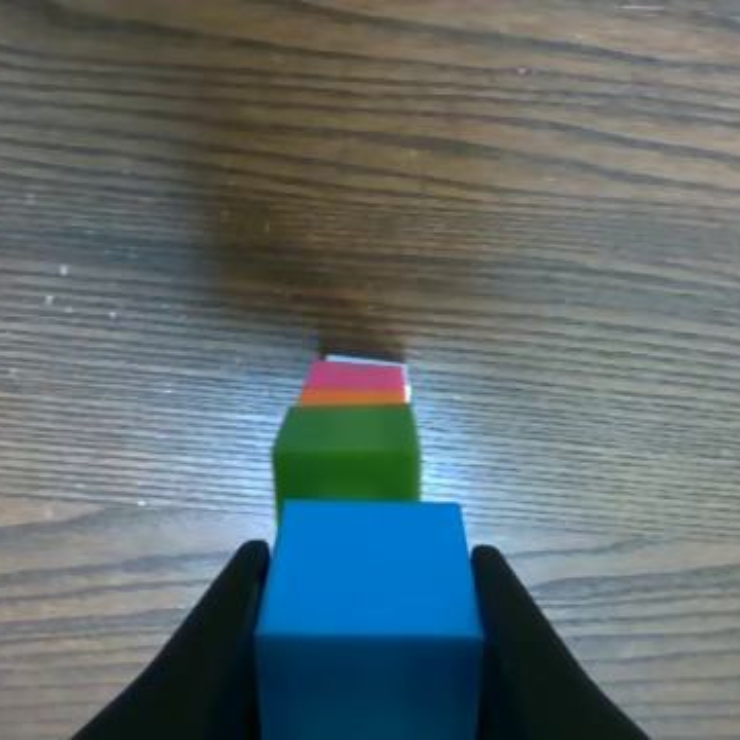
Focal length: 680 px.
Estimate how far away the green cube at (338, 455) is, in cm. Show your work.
Physical size ≈ 2.6 cm
Edge pixels: (274, 463), (419, 447)
Size in the image = √((419 − 274)² + (463 − 447)²) = 146 px
Distance from the camera = focal length × physical size ÷ size in the image = 680 × 2.6 ÷ 146 = 12.1 cm
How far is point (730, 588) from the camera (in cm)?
23.6
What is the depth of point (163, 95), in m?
0.20
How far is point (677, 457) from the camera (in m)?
0.23
